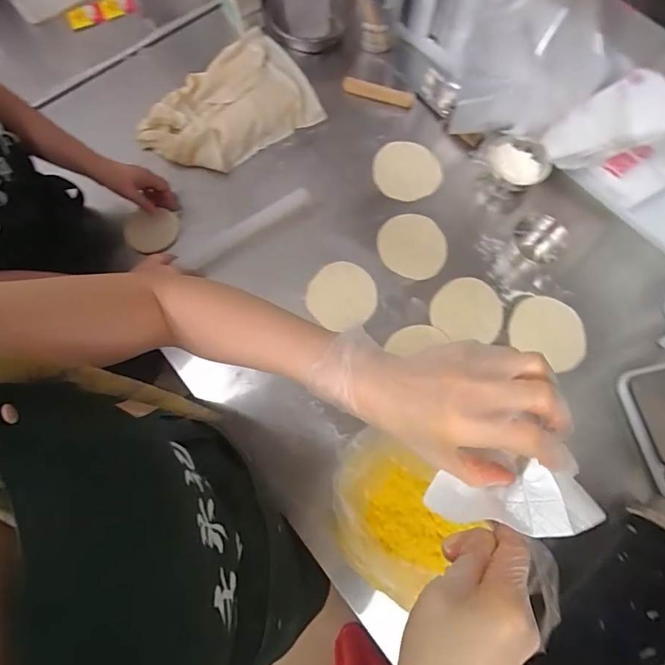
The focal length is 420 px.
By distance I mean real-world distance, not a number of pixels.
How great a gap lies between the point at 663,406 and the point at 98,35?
4.509 ft

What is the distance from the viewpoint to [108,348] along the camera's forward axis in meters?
0.339

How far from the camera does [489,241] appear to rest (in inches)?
29.77

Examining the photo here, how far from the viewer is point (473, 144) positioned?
80.3 cm

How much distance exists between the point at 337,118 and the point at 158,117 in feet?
1.176

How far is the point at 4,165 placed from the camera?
1.888 feet

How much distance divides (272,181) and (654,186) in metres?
0.678

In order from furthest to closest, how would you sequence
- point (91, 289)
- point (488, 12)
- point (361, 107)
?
point (361, 107), point (488, 12), point (91, 289)

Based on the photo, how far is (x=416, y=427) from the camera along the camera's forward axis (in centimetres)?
29.5

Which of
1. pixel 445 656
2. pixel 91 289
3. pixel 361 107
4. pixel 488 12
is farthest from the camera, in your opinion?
pixel 361 107

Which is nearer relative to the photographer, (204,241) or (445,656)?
(445,656)

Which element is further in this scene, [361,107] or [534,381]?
[361,107]

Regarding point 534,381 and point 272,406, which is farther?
point 272,406

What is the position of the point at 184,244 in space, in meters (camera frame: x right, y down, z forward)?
(-0.269, -0.164, 0.765)

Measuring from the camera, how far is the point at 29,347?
0.285 metres

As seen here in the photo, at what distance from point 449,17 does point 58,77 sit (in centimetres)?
95.2

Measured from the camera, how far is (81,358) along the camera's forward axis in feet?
1.057

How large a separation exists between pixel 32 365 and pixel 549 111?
82.0cm

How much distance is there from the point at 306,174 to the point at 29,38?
0.774 m

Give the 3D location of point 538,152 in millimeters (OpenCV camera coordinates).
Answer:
(388, -341, 752)

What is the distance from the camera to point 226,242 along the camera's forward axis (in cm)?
77.8

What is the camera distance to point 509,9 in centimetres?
57.5

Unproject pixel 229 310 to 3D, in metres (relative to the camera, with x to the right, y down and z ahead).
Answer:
(-0.089, -0.021, 0.372)
